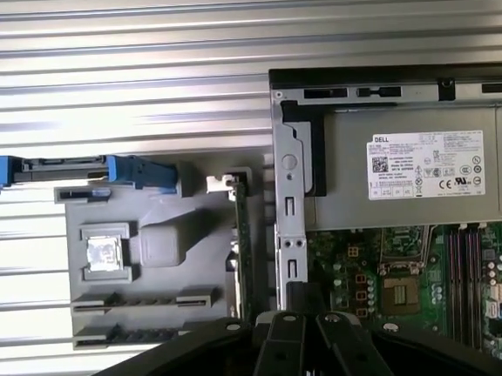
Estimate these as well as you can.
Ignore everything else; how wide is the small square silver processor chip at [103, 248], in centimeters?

3.5

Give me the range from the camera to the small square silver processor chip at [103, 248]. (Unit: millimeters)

359

